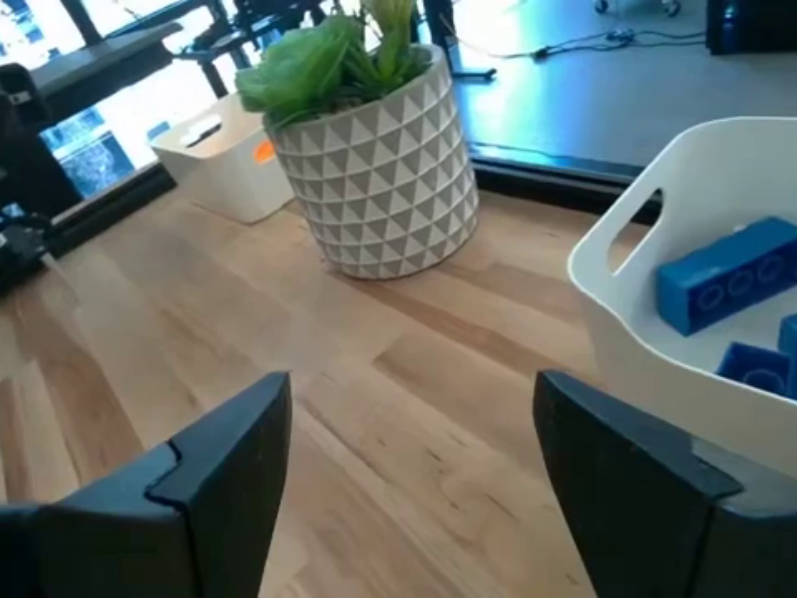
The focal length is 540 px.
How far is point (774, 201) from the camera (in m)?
0.261
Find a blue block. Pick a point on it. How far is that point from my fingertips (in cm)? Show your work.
Where the fingertips would meet: at (418, 391), depth ≈ 10.9 cm
Blue block: at (734, 273), depth ≈ 24.8 cm
Forward = object depth - fingertip depth = 24.8 - 10.9 = 13.9 cm
Right of the fingertips ≈ 16.1 cm
Down from the fingertips ≈ -3.1 cm
Total distance = √(forward² + right² + down²) = √(13.9² + 16.1² + (-3.1)²) = 21.5 cm
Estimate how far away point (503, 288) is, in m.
0.352
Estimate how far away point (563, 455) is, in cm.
9.2
